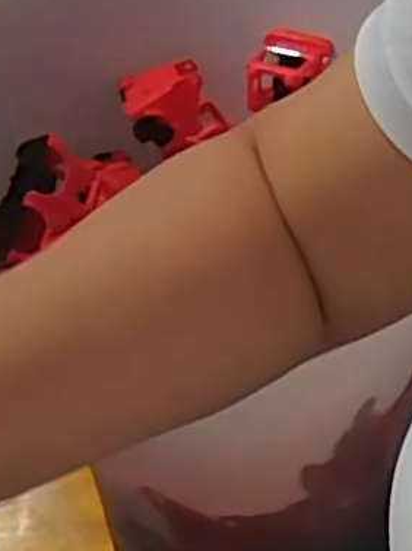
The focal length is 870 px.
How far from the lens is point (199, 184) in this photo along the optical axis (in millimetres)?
298

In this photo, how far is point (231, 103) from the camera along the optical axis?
3.634 ft

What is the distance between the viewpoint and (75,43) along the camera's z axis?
3.184 ft

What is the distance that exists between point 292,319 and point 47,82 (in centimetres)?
76.3

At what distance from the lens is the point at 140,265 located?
260 mm

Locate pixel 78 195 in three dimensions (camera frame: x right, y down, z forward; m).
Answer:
(-0.143, -0.090, 1.014)

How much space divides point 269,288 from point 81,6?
714 millimetres

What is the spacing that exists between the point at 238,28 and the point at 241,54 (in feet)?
0.136

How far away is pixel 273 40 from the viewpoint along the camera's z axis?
3.339 feet

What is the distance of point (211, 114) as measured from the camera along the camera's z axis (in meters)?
1.102

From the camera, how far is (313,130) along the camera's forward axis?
0.286 meters

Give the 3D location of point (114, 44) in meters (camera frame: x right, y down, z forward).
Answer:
(-0.098, -0.252, 0.989)

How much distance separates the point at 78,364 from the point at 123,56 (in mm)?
830

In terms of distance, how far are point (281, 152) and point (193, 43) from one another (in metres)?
0.754

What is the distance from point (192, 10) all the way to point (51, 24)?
0.499 feet

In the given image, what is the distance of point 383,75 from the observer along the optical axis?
0.247m

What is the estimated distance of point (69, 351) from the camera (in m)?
0.227

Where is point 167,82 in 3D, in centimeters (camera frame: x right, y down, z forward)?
(-4.4, -22.6, 105.0)
